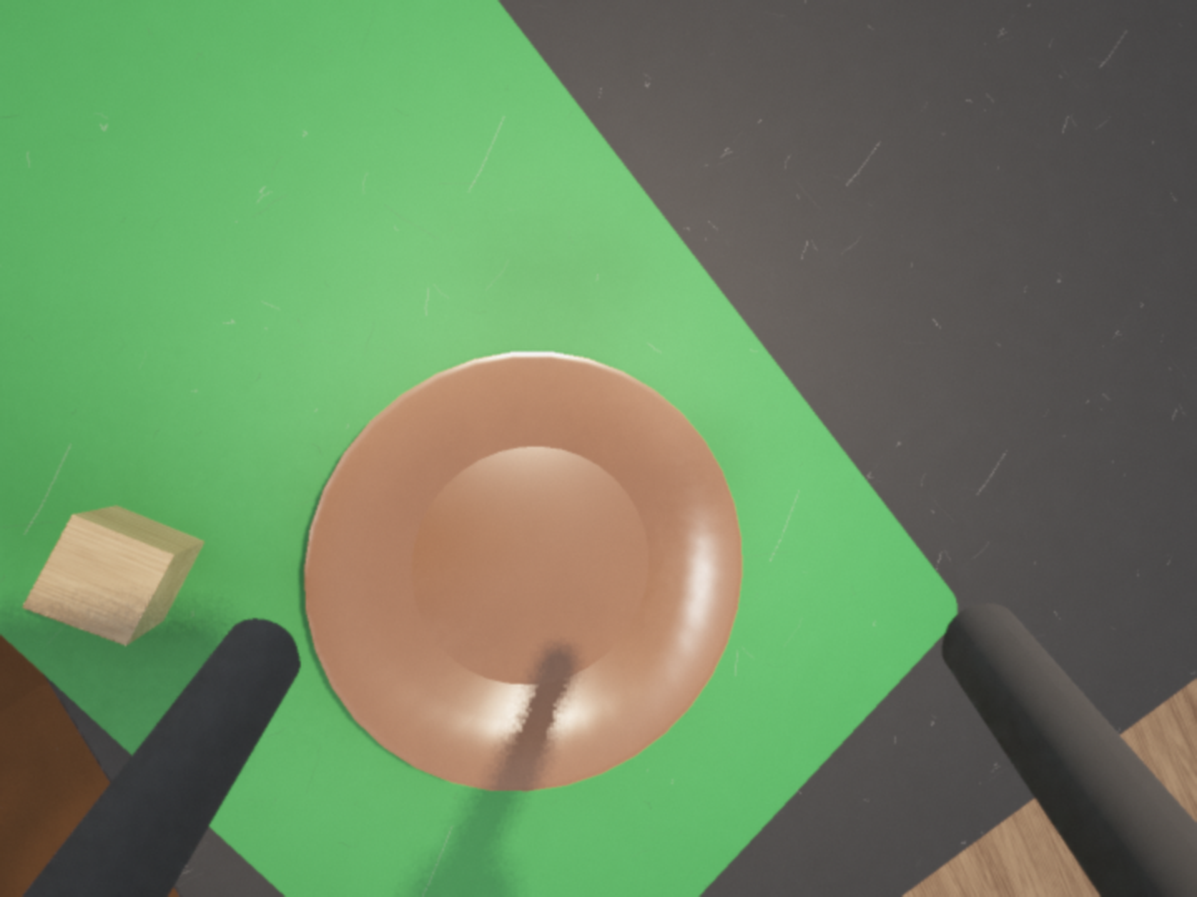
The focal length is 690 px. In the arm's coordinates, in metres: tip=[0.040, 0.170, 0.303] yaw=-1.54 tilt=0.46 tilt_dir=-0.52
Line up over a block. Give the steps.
Block: pixel (113, 573)
Spot straight below the gripper: (499, 511)
Offset right in the image ≈ -0.147 m
Offset up in the image ≈ -0.012 m
Image right, in the arm's axes = (cos(yaw), sin(yaw)) = (cos(-1.54), sin(-1.54)) = (0.031, -1.000)
Image up, in the arm's axes = (-sin(yaw), cos(yaw)) = (1.000, 0.031)
Move = offset right * image right + offset up * image up = -0.147 * (0.031, -1.000) + (-0.012) * (1.000, 0.031) = (-0.017, 0.147) m
Goal = tip + move = (0.040, 0.170) + (-0.017, 0.147) = (0.023, 0.317) m
Distance to move = sqrt((-0.017)^2 + 0.147^2) = 0.148 m
Lined up before the move (within 0.02 m)? 0.148 >= 0.02, so no
